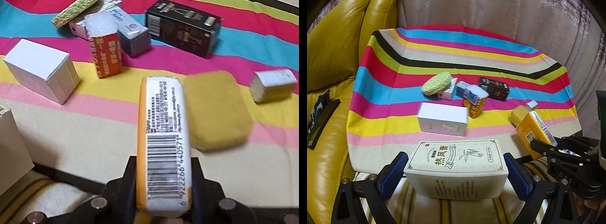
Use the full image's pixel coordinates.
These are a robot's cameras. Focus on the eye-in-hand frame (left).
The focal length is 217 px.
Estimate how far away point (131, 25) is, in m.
0.225
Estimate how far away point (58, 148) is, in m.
0.179
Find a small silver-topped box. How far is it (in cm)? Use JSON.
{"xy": [272, 84], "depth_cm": 19.2}
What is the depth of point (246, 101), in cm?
21.2
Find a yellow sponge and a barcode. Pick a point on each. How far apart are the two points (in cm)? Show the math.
Yellow sponge: pixel (217, 108), depth ≈ 17.1 cm
Barcode: pixel (164, 140), depth ≈ 10.3 cm
Difference across the image ≈ 4.5 cm
Depth difference = 17.1 − 10.3 = 6.8 cm
Total distance = √(difference across the image² + depth difference²) = √(4.5² + 6.8²) = 8.2 cm
